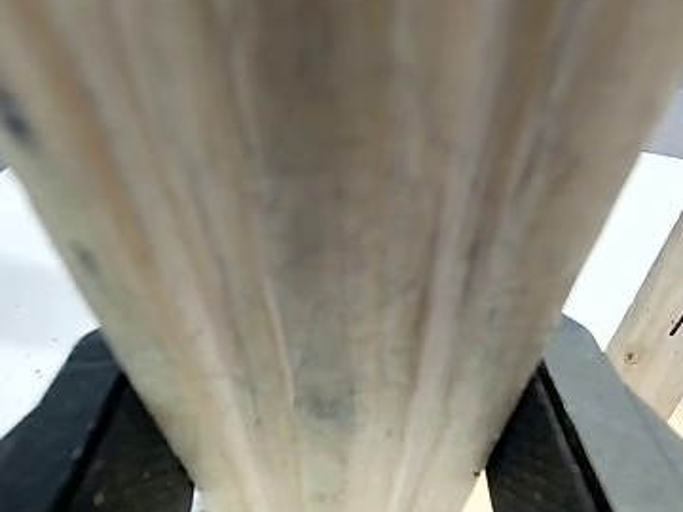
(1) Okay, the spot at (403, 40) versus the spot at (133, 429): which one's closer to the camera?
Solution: The spot at (403, 40).
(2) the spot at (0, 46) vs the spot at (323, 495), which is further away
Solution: The spot at (323, 495).
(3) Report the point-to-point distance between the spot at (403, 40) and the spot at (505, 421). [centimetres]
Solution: 5.5cm.
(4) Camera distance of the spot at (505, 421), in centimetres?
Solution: 7.9cm.
